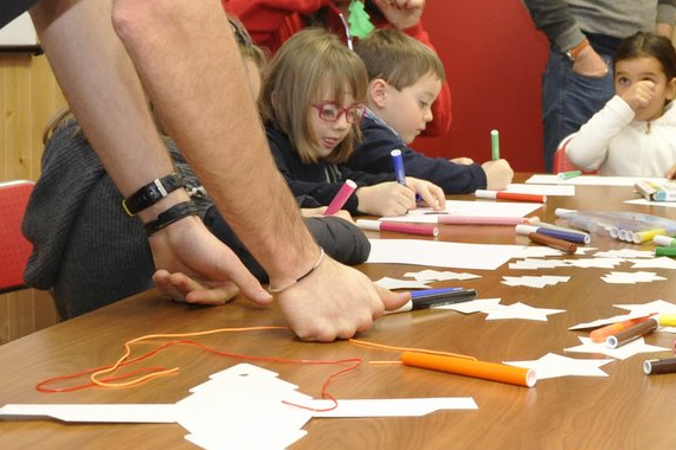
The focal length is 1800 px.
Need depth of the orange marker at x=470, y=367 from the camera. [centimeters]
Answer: The orange marker at x=470, y=367 lies at roughly 124 centimetres from the camera.
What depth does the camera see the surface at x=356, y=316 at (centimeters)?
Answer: The estimated depth of the surface at x=356, y=316 from the camera is 136 centimetres.
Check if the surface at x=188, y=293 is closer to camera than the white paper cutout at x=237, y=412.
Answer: Nope.
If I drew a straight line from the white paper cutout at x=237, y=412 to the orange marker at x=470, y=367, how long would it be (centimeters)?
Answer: The estimated distance from the orange marker at x=470, y=367 to the white paper cutout at x=237, y=412 is 17 centimetres.
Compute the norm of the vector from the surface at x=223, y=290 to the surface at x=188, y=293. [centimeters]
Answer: As the crow flies, the surface at x=223, y=290 to the surface at x=188, y=293 is 3 centimetres.
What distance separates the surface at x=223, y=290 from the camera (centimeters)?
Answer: The depth of the surface at x=223, y=290 is 149 centimetres.
